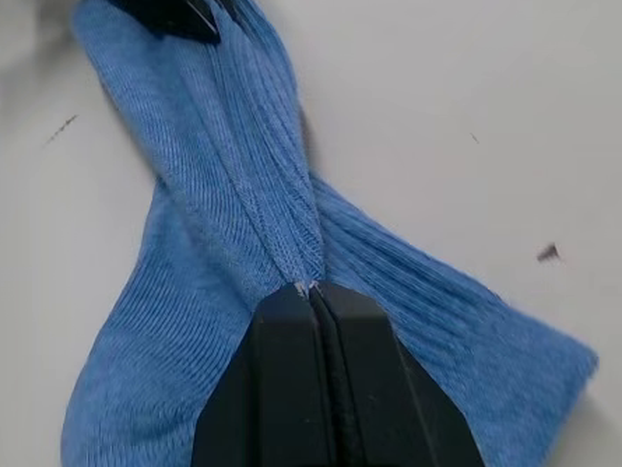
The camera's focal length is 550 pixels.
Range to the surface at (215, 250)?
Roughly 12.7 centimetres from the viewpoint.
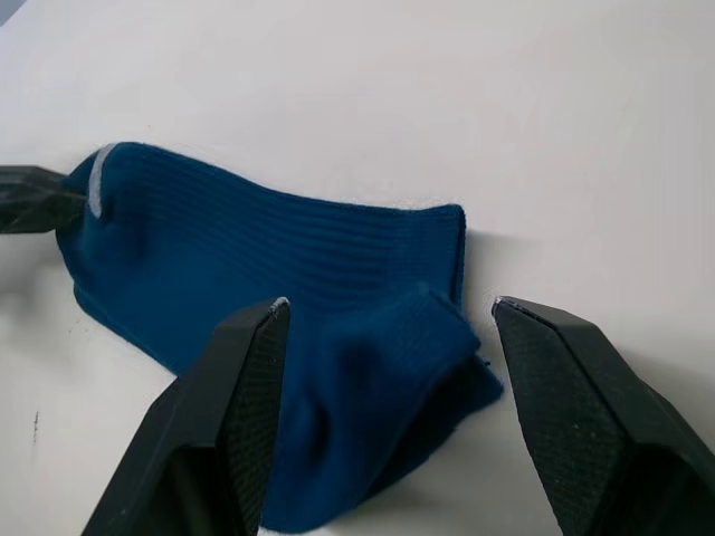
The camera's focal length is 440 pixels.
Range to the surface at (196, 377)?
Roughly 6.7 centimetres from the viewpoint.
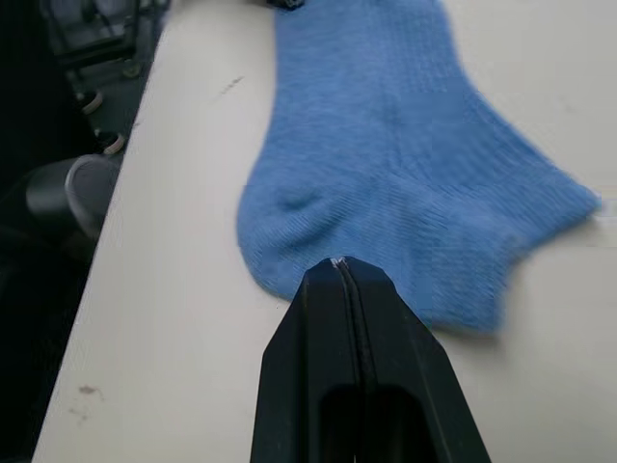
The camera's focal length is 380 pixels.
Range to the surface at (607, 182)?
Roughly 10.8 centimetres from the viewpoint.
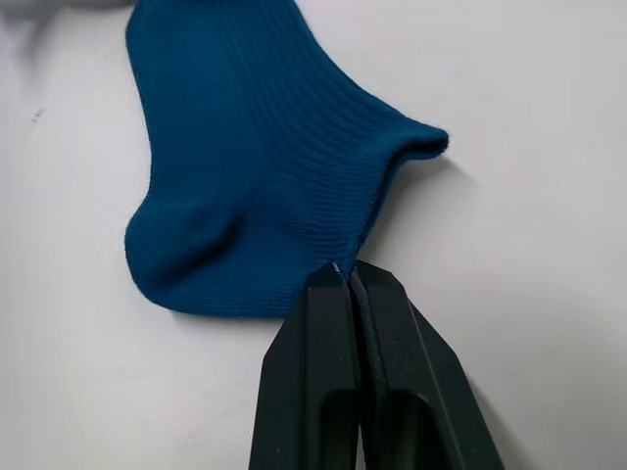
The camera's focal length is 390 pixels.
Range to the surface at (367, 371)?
Roughly 6.2 centimetres from the viewpoint.
